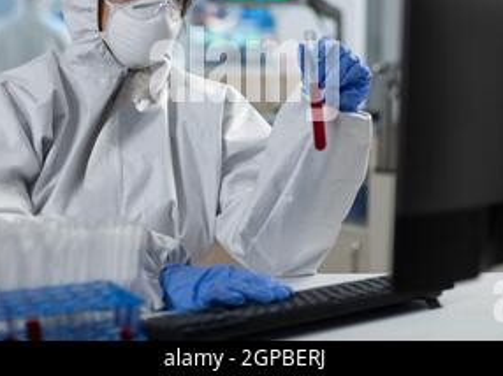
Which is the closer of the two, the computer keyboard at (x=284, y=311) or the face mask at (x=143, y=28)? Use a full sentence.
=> In this photo, of the computer keyboard at (x=284, y=311) and the face mask at (x=143, y=28), the one closer to the camera is the computer keyboard.
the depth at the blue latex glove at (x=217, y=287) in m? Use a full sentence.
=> Seen from the camera, the blue latex glove at (x=217, y=287) lies at a depth of 2.42 meters.
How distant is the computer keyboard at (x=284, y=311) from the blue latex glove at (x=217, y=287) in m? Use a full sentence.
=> The computer keyboard at (x=284, y=311) lies at a distance from the blue latex glove at (x=217, y=287) of about 0.12 meters.
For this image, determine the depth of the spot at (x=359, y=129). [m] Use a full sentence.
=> In camera coordinates, the spot at (x=359, y=129) has a depth of 2.69 meters.
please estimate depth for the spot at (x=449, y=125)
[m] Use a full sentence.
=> Looking through the camera, the spot at (x=449, y=125) is about 2.09 meters away.
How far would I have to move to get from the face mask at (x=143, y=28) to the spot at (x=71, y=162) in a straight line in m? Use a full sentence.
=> The face mask at (x=143, y=28) and the spot at (x=71, y=162) are 0.27 meters apart.
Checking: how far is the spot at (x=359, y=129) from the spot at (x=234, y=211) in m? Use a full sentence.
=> The spot at (x=359, y=129) and the spot at (x=234, y=211) sit about 0.29 meters from each other.
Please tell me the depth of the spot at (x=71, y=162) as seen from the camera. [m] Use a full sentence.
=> The camera is separated from the spot at (x=71, y=162) by 2.78 meters.
